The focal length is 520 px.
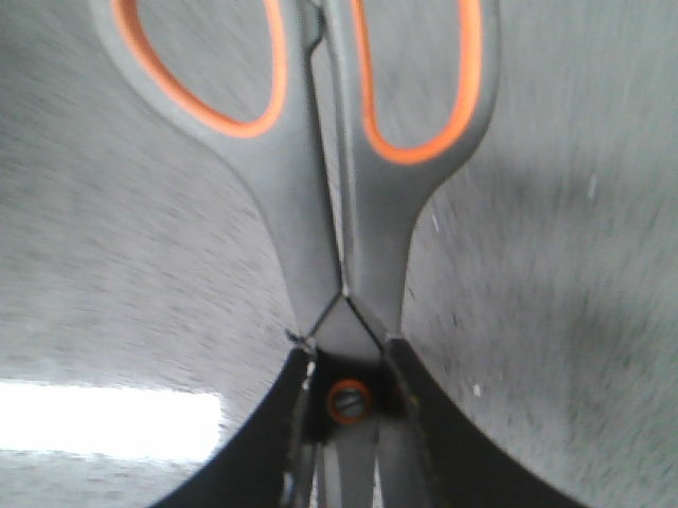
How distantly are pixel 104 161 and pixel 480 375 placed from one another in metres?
0.22

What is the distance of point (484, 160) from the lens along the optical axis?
0.917ft

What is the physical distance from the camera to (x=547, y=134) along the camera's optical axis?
0.933 ft

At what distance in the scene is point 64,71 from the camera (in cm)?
27.3

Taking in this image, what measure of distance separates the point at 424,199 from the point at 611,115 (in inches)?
9.35

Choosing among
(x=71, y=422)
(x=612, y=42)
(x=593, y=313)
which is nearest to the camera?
(x=71, y=422)

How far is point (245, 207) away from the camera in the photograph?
268mm

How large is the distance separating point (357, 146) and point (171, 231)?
19.1 centimetres

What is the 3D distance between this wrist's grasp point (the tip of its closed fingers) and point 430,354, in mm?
150

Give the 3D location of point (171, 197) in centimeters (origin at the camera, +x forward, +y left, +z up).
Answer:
(26.7, 8.8, 2.3)

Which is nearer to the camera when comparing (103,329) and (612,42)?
(103,329)

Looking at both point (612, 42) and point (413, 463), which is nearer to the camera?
point (413, 463)

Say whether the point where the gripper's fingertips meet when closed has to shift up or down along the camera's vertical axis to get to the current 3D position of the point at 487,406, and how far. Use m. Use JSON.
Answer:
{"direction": "down", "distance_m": 0.050}

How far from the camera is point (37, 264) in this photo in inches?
10.14

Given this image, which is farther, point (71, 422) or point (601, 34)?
point (601, 34)

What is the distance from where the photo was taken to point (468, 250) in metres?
0.27

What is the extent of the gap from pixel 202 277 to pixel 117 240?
47 millimetres

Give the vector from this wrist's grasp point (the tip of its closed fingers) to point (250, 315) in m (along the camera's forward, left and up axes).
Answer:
(0.143, 0.047, -0.005)

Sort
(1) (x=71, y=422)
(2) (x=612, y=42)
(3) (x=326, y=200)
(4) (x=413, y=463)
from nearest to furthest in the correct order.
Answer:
(4) (x=413, y=463)
(3) (x=326, y=200)
(1) (x=71, y=422)
(2) (x=612, y=42)

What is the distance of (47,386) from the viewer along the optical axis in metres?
0.25

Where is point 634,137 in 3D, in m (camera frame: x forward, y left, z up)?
(0.288, -0.160, 0.058)

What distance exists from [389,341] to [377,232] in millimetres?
24

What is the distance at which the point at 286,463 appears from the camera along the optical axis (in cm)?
7.3

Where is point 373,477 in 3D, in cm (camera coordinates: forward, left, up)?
(11.7, -0.7, -5.3)

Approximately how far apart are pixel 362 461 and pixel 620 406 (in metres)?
0.21

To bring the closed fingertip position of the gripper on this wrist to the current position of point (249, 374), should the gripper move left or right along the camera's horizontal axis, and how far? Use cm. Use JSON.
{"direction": "left", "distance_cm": 4.7}

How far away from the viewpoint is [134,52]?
0.09 m
